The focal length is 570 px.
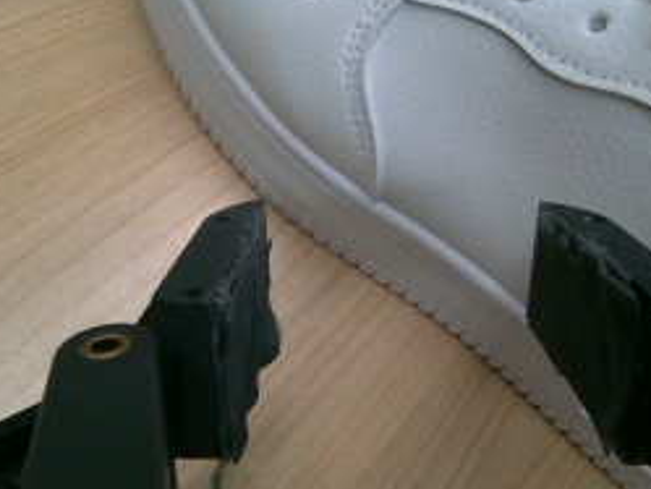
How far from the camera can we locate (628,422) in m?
0.074

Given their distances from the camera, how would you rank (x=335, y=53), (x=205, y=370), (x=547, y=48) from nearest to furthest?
(x=205, y=370), (x=547, y=48), (x=335, y=53)

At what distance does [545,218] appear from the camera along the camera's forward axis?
9.7 cm

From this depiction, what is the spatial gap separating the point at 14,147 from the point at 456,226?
118 mm

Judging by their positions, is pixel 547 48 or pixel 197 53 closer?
pixel 547 48

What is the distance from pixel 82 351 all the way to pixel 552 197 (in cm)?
9.1

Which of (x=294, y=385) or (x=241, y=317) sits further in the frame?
(x=294, y=385)

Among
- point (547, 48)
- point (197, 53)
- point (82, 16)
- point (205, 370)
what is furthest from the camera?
point (82, 16)

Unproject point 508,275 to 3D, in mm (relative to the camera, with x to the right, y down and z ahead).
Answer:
(42, 7, 129)

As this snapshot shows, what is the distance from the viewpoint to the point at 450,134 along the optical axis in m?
0.123

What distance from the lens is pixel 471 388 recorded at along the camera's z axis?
0.159 meters

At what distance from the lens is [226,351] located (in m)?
0.076

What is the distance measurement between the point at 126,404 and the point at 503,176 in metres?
0.089

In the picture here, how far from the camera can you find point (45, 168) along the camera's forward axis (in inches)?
6.06

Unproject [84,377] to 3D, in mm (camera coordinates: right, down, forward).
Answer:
(-27, 15, 65)

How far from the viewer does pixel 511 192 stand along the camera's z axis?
0.119 metres

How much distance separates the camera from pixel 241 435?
84mm

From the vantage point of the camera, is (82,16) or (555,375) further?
(82,16)

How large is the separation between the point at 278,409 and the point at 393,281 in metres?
0.046

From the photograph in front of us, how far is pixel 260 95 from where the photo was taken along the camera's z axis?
0.143m

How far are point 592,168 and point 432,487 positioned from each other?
9.0 centimetres

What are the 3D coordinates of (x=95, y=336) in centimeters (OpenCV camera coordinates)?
(-2.9, 1.1, 7.2)

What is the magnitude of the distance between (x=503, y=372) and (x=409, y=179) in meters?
0.066
